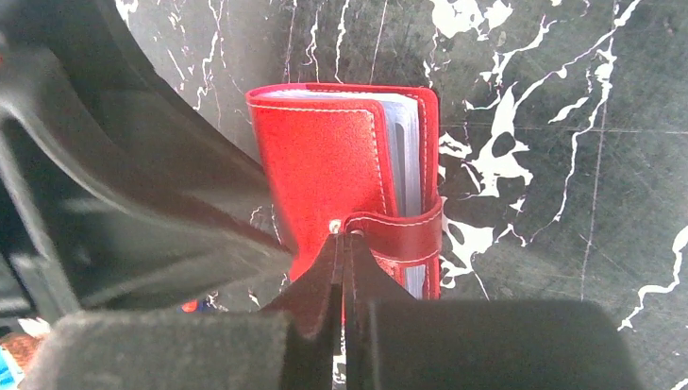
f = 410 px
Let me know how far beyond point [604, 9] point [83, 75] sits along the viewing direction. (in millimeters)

34

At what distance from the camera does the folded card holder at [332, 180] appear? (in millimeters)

152

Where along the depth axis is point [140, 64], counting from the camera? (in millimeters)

150

